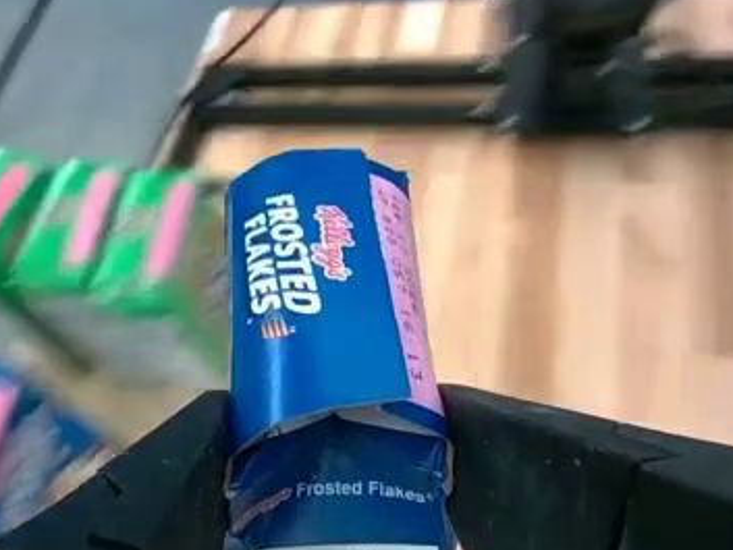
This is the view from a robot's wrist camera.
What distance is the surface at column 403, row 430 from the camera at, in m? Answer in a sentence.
Looking through the camera, the surface at column 403, row 430 is about 0.098 m away.
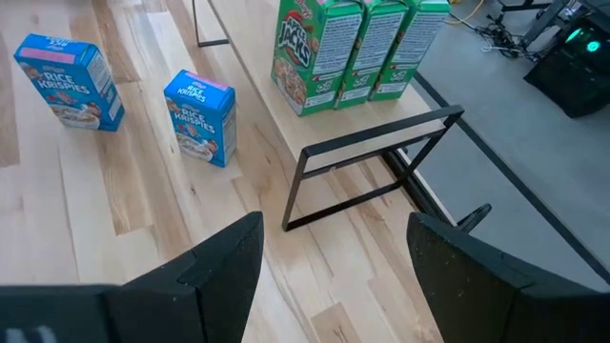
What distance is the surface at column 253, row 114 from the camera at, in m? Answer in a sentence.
Looking through the camera, the surface at column 253, row 114 is about 0.516 m away.
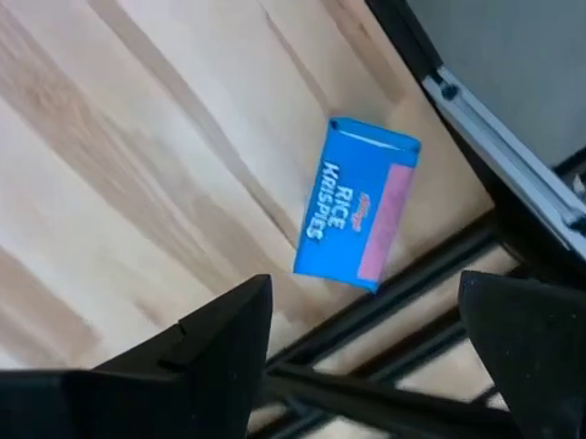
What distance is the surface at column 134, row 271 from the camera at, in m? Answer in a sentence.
Looking through the camera, the surface at column 134, row 271 is about 0.326 m away.
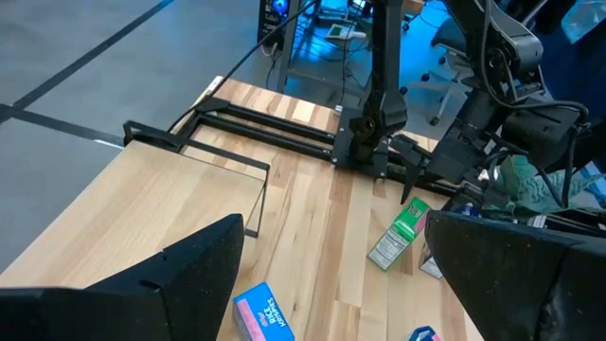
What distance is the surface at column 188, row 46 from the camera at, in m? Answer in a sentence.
Looking through the camera, the surface at column 188, row 46 is about 2.378 m away.
